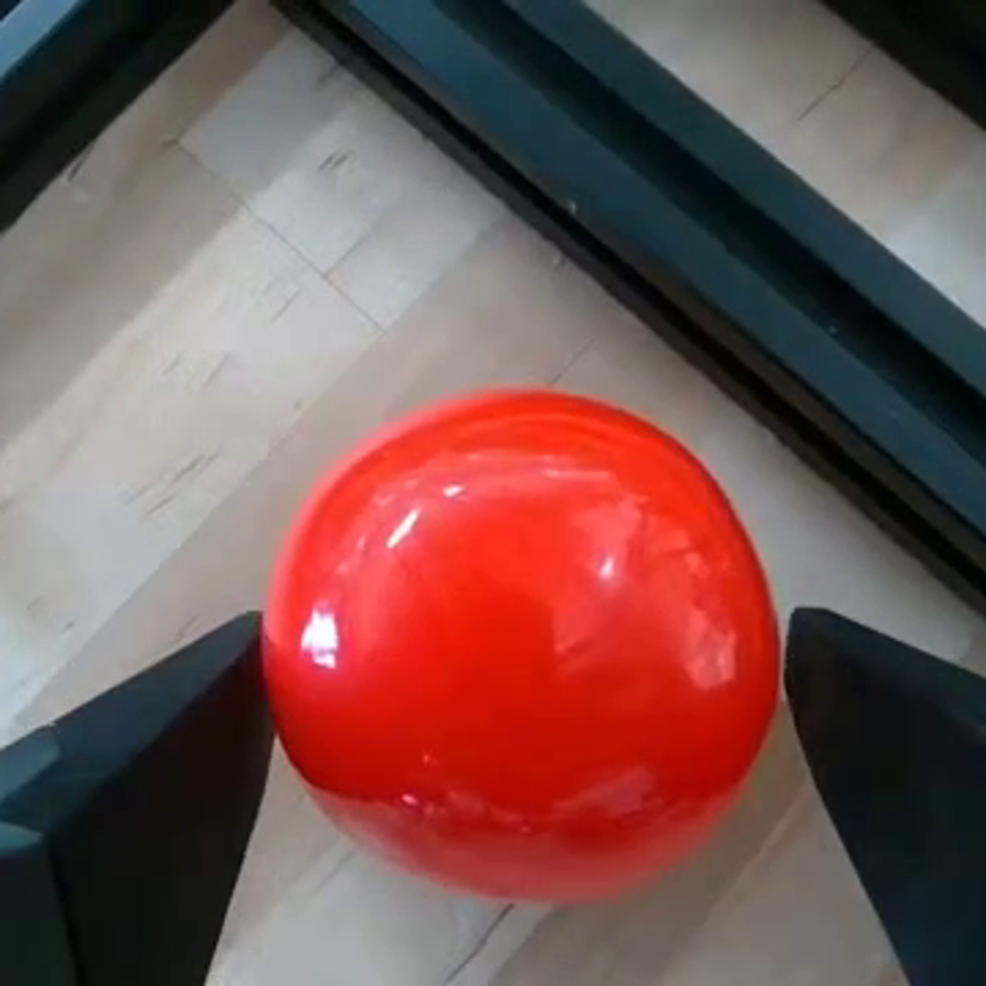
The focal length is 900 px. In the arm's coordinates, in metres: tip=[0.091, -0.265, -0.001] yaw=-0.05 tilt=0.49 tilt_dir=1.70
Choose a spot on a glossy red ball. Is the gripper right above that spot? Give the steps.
Glossy red ball: pixel (519, 639)
Spot straight below the gripper: (543, 649)
Offset right in the image ≈ -0.002 m
Offset up in the image ≈ 0.002 m
Image right, in the arm's axes = (cos(yaw), sin(yaw)) = (cos(-0.05), sin(-0.05)) = (0.999, -0.050)
Image up, in the arm's axes = (-sin(yaw), cos(yaw)) = (0.050, 0.999)
Move = offset right × image right + offset up × image up = -0.002 × (0.999, -0.050) + 0.002 × (0.050, 0.999) = (-0.002, 0.002) m
New position = tip + move = (0.091, -0.265) + (-0.002, 0.002) = (0.089, -0.263) m
Length of the move = √((-0.002)² + 0.002²) = 0.003 m
Lined up (within 0.02 m)? 0.003 < 0.02, so yes
